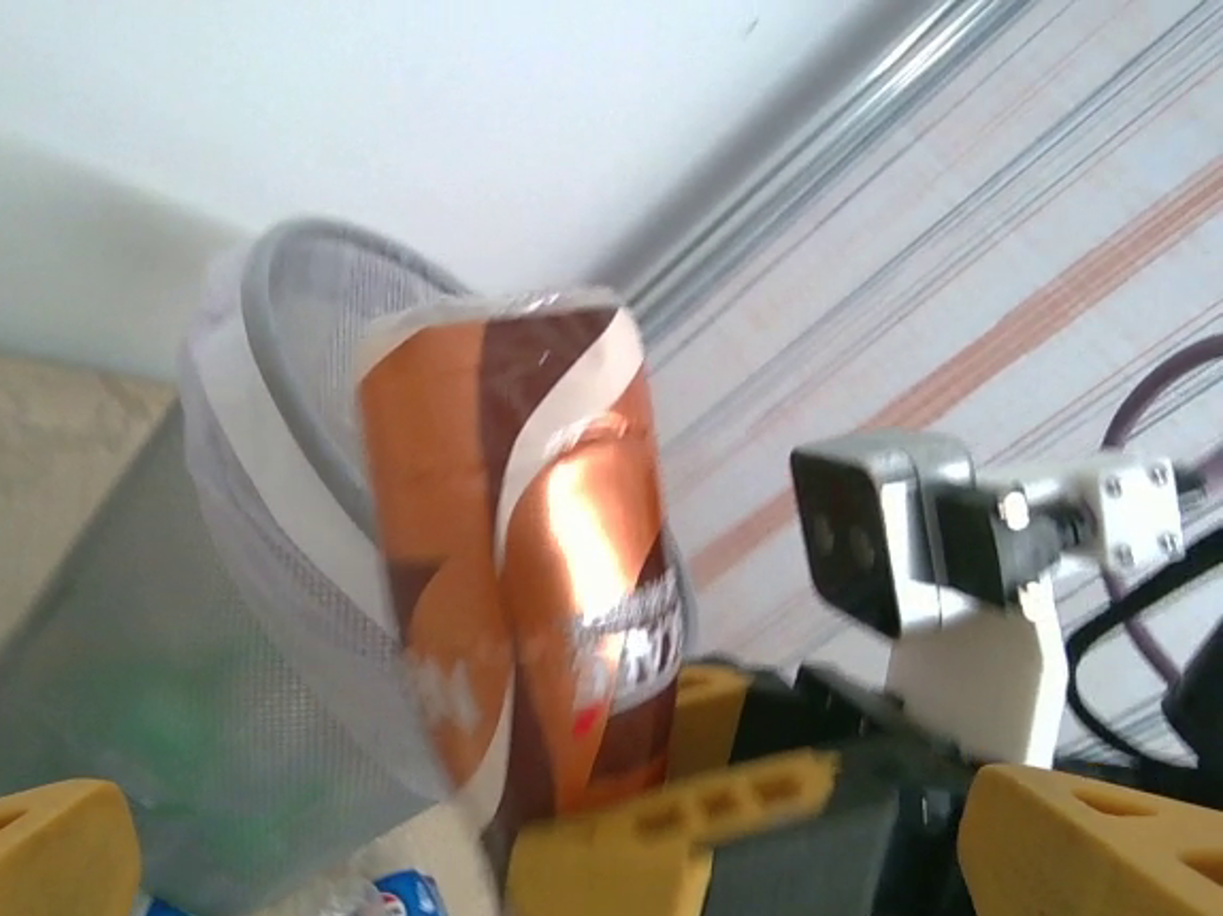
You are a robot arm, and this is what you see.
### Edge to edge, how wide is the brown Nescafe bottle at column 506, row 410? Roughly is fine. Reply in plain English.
The span of the brown Nescafe bottle at column 506, row 410 from edge to edge is 5 cm.

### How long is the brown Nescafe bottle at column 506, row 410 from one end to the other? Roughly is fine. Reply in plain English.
The estimate for the length of the brown Nescafe bottle at column 506, row 410 is 10 cm.

